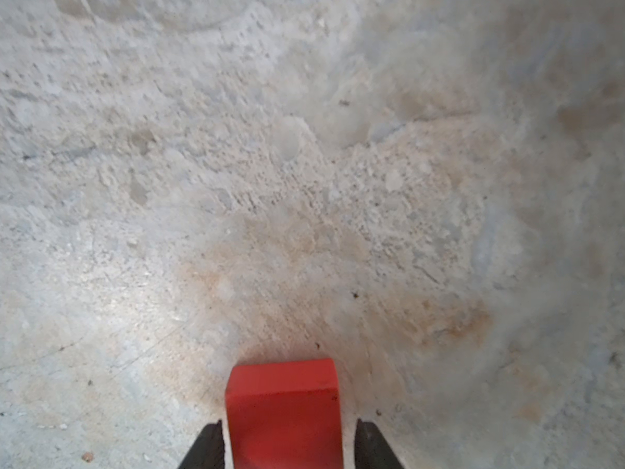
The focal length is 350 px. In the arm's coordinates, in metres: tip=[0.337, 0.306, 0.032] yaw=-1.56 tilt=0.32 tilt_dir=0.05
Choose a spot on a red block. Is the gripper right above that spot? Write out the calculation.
Red block: pixel (283, 398)
Going straight down, the gripper lands at: (283, 446)
Offset right in the picture ≈ 0.000 m
Offset up in the picture ≈ 0.013 m
Picture right, in the arm's axes = (cos(yaw), sin(yaw)) = (cos(-1.56), sin(-1.56)) = (0.011, -1.000)
Picture up, in the arm's axes = (-sin(yaw), cos(yaw)) = (1.000, 0.011)
Move = offset right * picture right + offset up * picture up = 0.000 * (0.011, -1.000) + 0.013 * (1.000, 0.011) = (0.013, 0.000) m
Target = tip + move = (0.337, 0.306) + (0.013, 0.000) = (0.350, 0.306) m
Length of the move = sqrt(0.013^2 + 0.000^2) = 0.013 m
Lined up (within 0.02 m)? 0.013 < 0.02, so yes
